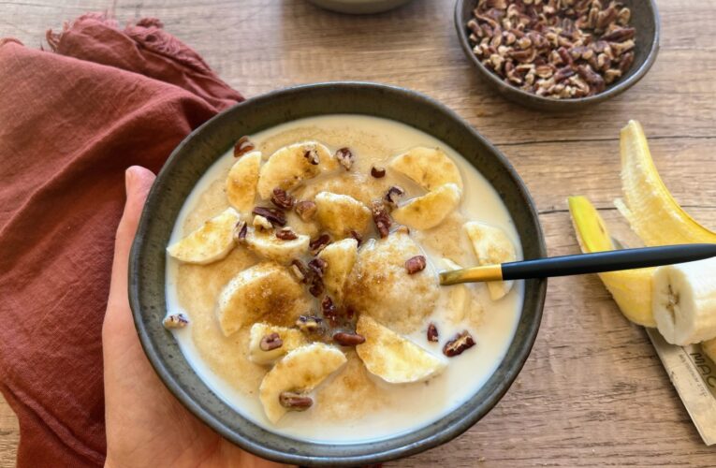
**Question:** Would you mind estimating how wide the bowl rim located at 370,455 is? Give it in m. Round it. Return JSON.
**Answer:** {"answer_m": 0.16}

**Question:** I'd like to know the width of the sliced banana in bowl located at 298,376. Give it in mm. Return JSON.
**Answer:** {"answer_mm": 21}

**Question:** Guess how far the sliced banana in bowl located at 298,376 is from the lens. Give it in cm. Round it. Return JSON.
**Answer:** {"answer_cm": 31}

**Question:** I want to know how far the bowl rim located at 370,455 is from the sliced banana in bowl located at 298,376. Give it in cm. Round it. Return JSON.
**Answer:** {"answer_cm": 4}

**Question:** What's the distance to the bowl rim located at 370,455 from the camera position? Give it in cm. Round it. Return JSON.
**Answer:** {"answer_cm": 29}

